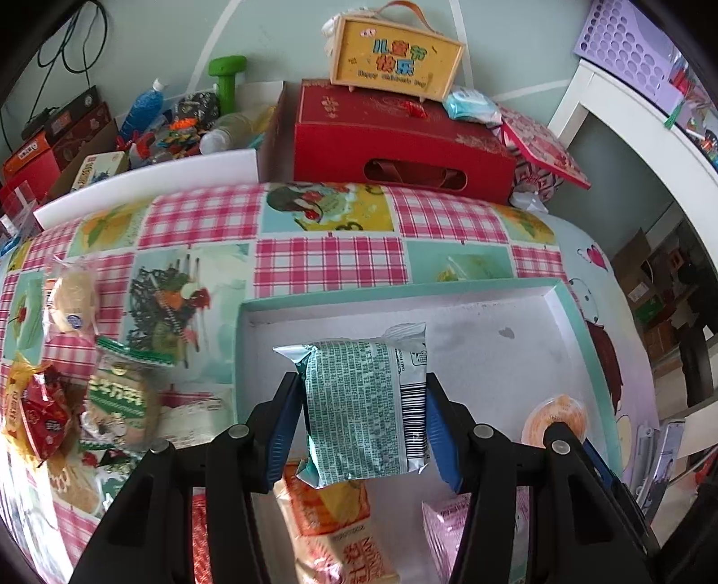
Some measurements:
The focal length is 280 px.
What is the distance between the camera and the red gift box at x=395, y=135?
Roughly 29.8 centimeters.
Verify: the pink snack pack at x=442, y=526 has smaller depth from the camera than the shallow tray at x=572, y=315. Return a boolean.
True
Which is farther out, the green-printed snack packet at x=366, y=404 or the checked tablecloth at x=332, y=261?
The checked tablecloth.
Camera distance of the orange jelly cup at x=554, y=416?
Roughly 13.1 centimeters.
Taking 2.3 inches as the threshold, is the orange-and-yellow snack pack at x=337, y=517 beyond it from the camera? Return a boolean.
True
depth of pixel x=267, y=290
Roughly 20.6 centimeters.
